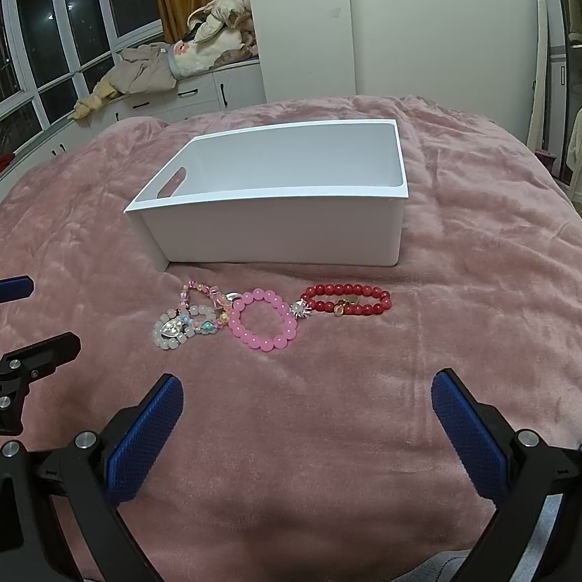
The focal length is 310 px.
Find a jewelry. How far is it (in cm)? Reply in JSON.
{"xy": [264, 344], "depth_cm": 26.8}
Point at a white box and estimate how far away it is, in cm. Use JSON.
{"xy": [315, 192], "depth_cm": 24.5}
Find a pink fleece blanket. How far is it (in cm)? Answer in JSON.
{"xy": [309, 470], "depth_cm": 18.7}
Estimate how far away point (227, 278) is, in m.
0.33
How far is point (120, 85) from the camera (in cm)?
130.2
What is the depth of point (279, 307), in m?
0.30
